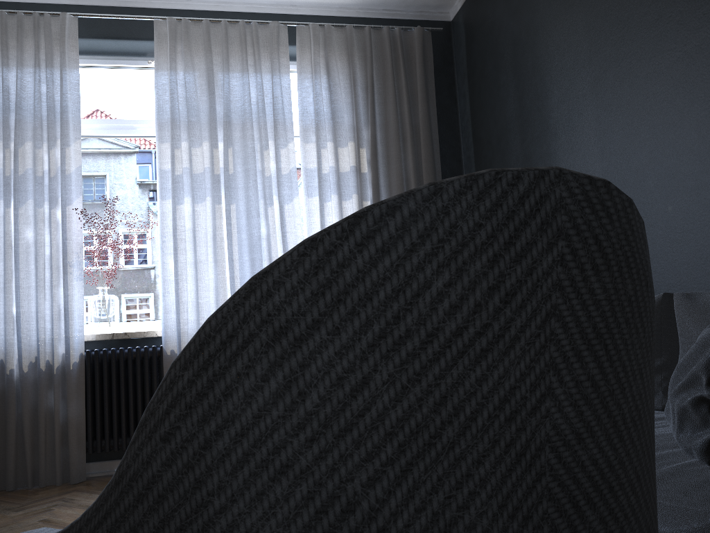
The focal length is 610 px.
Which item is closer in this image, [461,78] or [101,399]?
[101,399]

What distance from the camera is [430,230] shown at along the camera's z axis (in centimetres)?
35

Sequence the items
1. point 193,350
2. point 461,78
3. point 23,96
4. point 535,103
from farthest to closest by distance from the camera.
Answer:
point 461,78
point 23,96
point 535,103
point 193,350

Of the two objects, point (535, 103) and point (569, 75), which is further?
point (535, 103)

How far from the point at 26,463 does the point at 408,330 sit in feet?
12.1

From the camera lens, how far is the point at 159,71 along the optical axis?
383cm

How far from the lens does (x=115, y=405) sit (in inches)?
141

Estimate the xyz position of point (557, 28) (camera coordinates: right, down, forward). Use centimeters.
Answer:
(102, -124, 308)

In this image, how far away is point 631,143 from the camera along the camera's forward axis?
8.44 ft

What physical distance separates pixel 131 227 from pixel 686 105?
304 cm

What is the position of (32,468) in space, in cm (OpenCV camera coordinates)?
(-179, 107, 342)

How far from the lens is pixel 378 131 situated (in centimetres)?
406

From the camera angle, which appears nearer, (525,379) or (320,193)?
(525,379)

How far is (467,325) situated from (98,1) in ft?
14.3

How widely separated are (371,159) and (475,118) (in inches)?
30.4

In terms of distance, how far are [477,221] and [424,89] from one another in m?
3.98

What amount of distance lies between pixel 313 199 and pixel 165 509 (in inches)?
142

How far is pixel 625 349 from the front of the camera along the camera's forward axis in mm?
436

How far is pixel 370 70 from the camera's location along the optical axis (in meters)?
4.06

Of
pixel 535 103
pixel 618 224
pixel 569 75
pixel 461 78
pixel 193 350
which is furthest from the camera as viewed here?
pixel 461 78

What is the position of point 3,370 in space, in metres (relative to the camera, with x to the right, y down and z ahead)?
(-1.98, 0.53, 3.47)

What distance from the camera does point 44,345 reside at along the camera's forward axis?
3.48 metres

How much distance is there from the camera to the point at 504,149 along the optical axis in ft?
12.2
